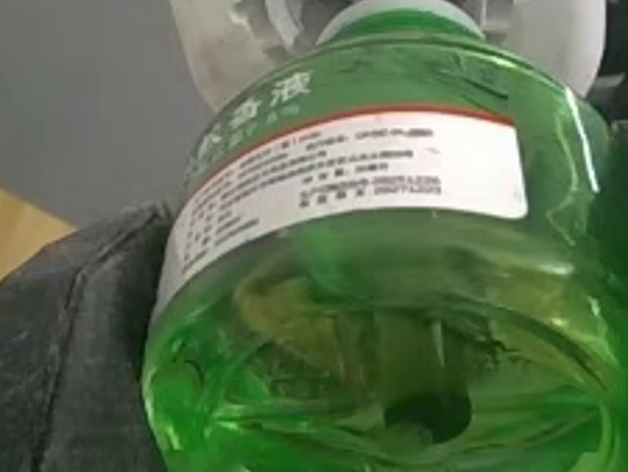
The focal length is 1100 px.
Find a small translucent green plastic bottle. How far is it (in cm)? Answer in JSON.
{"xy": [414, 305], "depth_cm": 8.1}
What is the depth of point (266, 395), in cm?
8.8
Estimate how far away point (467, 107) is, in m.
0.09
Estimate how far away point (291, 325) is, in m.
0.08
